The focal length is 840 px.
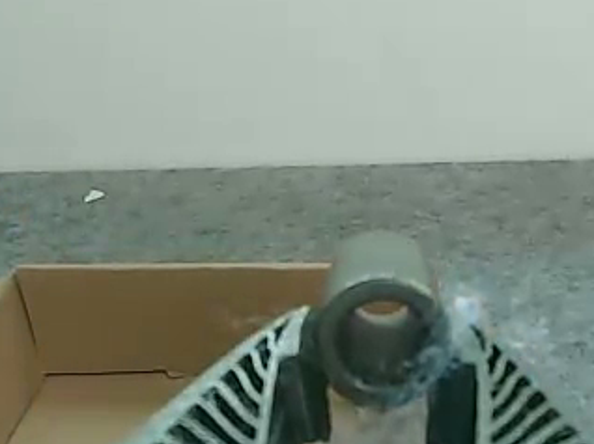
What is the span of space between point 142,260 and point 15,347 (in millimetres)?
96

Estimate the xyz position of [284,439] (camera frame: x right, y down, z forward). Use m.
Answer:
(-0.001, 0.028, 0.110)

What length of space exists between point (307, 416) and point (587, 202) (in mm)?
333

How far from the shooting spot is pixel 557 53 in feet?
1.39

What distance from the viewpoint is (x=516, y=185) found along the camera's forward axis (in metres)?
0.43

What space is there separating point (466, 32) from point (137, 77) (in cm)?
17.7

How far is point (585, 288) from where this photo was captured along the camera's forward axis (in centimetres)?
35.6

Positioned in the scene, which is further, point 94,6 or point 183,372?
point 94,6

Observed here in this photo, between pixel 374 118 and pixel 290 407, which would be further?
pixel 374 118

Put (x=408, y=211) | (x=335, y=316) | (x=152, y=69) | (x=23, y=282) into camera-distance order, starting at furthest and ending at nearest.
(x=152, y=69) > (x=408, y=211) > (x=23, y=282) > (x=335, y=316)

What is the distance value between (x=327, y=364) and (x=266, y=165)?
1.220 ft

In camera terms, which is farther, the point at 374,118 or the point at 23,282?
the point at 374,118

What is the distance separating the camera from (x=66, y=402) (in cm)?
33.5

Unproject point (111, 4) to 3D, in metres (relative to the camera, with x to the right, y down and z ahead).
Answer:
(-0.094, -0.111, 0.446)

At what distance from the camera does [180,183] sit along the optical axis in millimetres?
475

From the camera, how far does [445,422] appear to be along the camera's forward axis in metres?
0.11

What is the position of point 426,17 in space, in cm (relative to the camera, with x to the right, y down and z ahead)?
(6.6, -10.5, 42.4)

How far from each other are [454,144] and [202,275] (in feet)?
0.65

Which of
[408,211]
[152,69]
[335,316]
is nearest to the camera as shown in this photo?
[335,316]

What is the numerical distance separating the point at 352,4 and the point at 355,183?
95mm

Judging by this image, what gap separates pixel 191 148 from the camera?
485 millimetres

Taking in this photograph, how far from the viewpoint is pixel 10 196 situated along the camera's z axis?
0.48 metres

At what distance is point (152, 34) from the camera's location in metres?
0.45
